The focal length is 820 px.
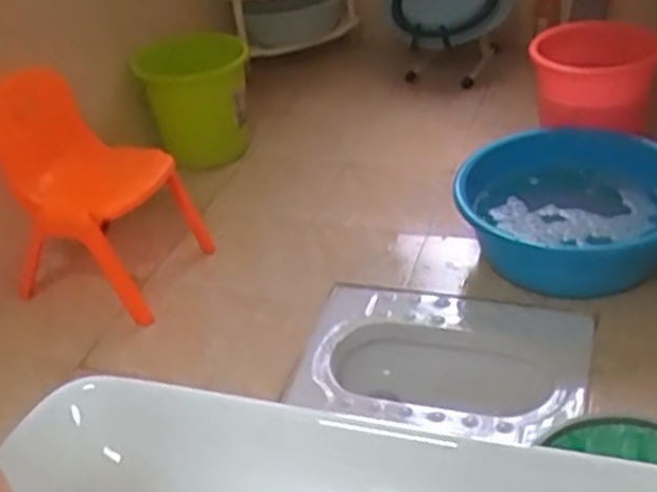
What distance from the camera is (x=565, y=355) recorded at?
1614 millimetres

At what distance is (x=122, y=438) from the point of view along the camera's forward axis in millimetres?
407

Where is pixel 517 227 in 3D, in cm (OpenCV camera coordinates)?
(40.3, -4.0, 176.1)

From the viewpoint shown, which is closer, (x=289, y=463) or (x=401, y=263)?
(x=289, y=463)

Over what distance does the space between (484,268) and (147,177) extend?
0.767 metres

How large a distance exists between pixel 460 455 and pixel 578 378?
4.280ft

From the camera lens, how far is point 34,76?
5.721ft

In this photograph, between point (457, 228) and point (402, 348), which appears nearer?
point (402, 348)

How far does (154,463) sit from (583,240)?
58.37 inches

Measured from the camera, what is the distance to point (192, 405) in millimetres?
413

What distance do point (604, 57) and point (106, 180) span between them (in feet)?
3.862

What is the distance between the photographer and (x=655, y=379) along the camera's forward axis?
5.067 feet

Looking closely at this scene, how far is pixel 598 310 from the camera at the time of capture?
1.625m

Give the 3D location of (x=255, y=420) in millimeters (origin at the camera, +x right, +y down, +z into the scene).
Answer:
(-36, 86, 403)

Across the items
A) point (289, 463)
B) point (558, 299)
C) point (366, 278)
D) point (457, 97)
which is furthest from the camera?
point (457, 97)

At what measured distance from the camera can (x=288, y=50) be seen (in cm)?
260.9

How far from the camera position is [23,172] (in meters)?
1.697

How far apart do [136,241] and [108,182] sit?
8.39 inches

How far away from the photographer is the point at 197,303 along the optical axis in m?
1.886

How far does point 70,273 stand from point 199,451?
1716mm

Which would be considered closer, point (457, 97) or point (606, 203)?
point (606, 203)

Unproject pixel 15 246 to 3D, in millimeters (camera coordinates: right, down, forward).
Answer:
(-695, 1, 1827)

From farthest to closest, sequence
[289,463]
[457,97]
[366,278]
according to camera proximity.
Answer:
[457,97] → [366,278] → [289,463]
